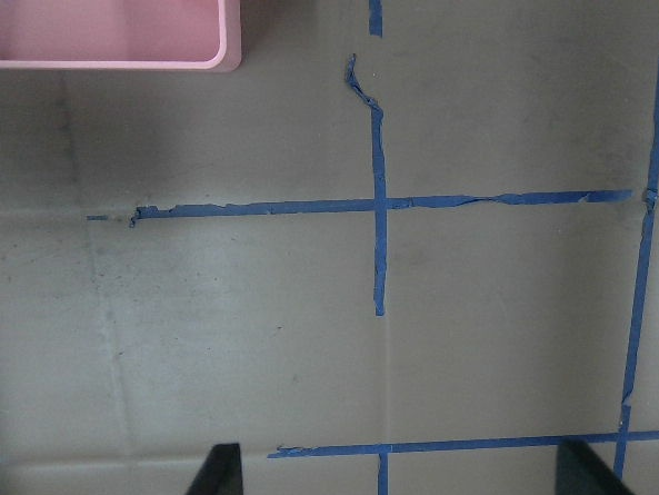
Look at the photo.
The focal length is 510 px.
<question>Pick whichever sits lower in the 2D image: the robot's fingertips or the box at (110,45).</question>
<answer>the robot's fingertips</answer>
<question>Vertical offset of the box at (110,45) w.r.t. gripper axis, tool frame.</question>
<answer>0.210 m up</answer>
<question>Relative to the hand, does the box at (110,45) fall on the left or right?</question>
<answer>left</answer>
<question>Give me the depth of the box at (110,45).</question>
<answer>0.404 m</answer>
